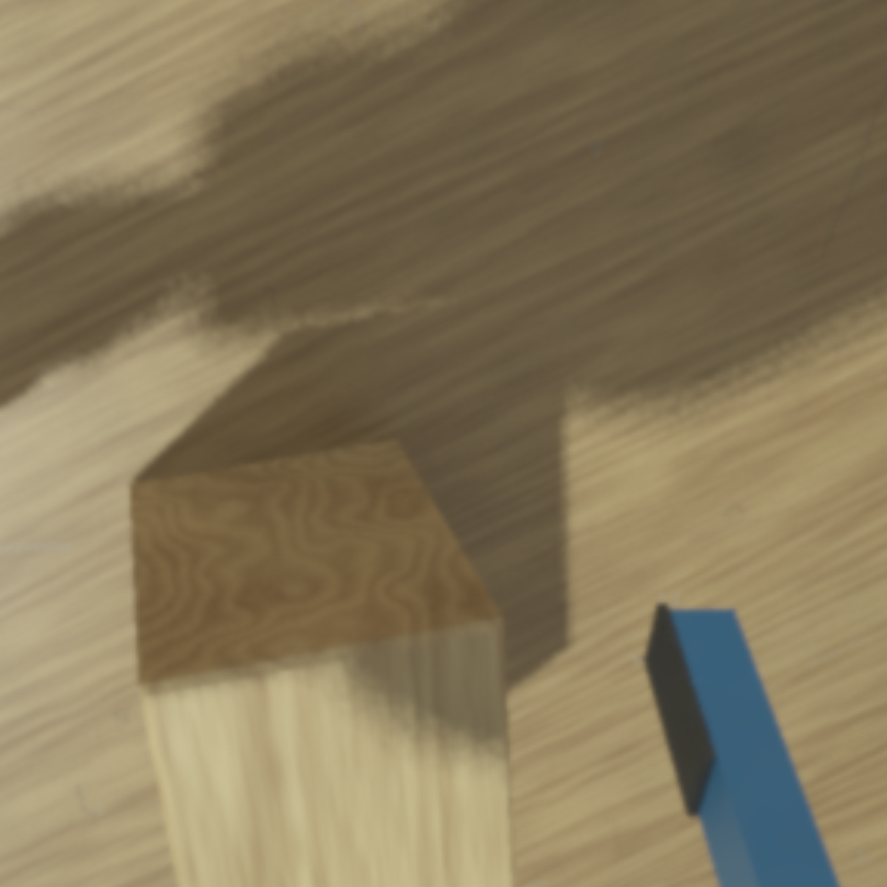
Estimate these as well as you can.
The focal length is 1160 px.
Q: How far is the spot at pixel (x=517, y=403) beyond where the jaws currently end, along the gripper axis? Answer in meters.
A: 0.052 m
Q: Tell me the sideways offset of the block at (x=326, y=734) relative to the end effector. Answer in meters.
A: right by 0.009 m
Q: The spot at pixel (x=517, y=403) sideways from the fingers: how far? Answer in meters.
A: right by 0.037 m
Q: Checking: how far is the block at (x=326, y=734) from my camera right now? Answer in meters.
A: 0.125 m
